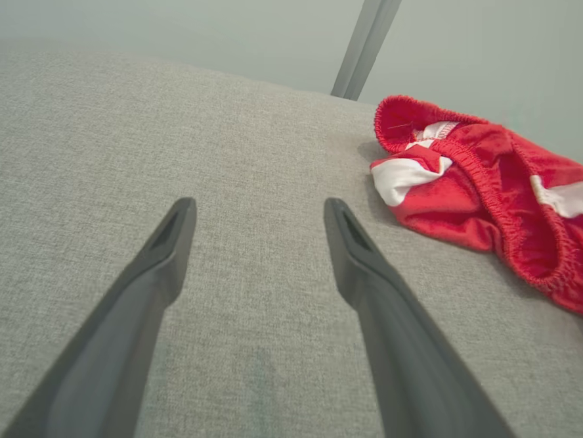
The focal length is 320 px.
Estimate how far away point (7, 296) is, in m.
0.15
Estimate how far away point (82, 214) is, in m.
0.19
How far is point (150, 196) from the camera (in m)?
0.21
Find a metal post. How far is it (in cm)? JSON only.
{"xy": [371, 30], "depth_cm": 64.3}
